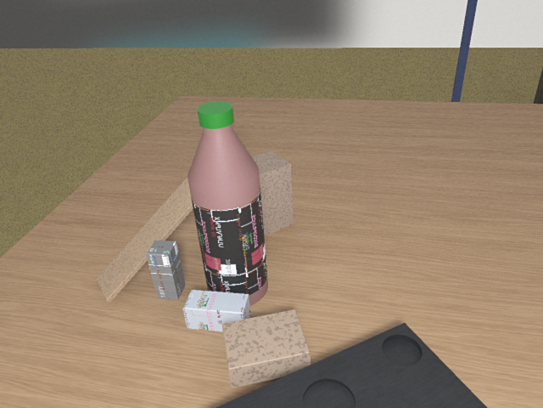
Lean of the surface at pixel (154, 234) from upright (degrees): 56
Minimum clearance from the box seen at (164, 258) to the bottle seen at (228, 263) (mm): 26
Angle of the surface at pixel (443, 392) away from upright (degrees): 90
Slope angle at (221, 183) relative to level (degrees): 64
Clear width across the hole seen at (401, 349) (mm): 33
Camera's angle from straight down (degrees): 57
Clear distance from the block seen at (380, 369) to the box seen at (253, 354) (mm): 8
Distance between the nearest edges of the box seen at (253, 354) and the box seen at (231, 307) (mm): 4
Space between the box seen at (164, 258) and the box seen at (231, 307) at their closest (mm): 24
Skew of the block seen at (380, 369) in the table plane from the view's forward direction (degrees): 67
